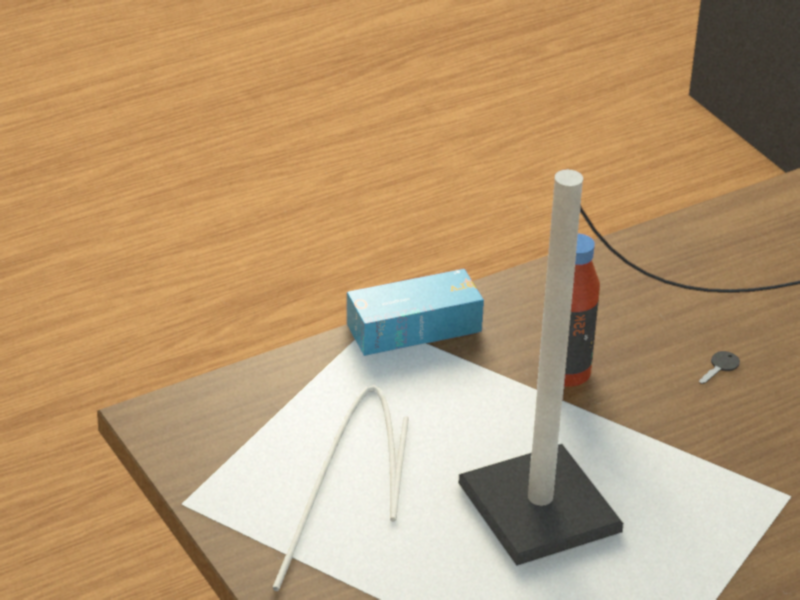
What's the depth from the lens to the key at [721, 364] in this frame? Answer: 2.12 m
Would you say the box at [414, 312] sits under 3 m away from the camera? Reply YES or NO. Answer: YES
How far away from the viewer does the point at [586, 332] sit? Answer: 2.06 m
